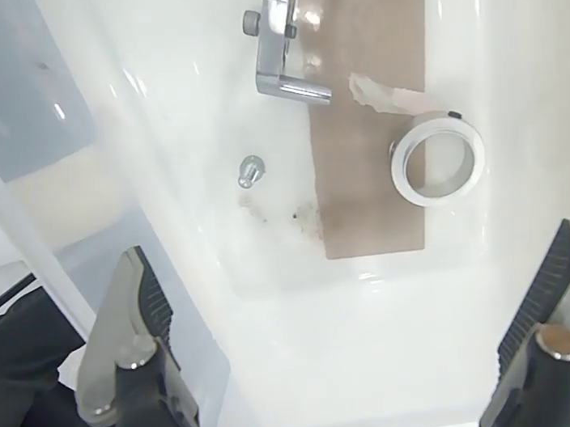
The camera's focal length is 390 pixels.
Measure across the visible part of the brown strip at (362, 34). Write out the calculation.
Physical size ≈ 5.9 cm
Opposite edges: (299, 37), (425, 33)
Size in the image = √((425 − 299)² + (37 − 33)²) = 126 px
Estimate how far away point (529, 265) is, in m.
0.256
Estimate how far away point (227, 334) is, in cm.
27.1
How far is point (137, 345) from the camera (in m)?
0.086
